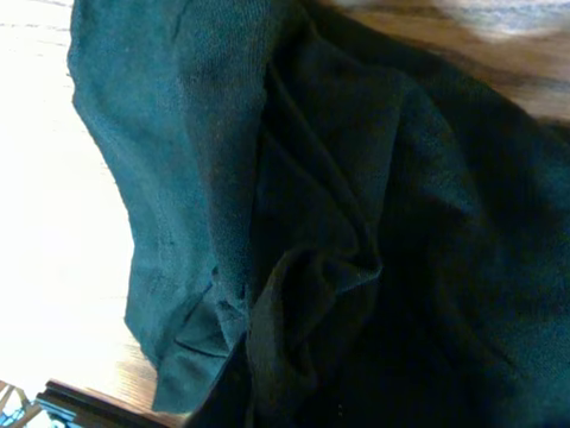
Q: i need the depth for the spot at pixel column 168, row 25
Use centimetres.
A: 13.1
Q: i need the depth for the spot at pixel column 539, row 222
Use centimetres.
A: 12.9
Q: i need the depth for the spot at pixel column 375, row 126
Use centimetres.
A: 12.5
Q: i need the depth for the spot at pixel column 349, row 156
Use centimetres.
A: 13.1
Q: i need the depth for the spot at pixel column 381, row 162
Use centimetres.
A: 12.8
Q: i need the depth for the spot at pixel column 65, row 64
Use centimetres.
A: 16.0
